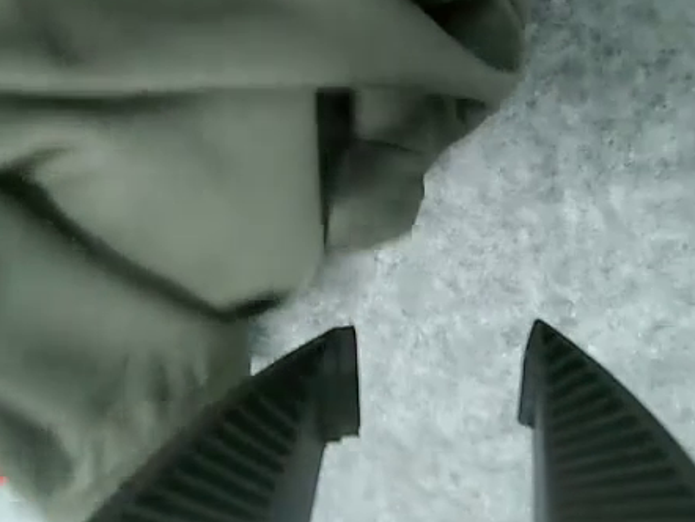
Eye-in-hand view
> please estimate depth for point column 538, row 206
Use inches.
Approximately 7.1 inches
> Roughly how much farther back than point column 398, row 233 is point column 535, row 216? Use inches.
Approximately 1.0 inches
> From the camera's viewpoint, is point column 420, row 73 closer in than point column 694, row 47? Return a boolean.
True
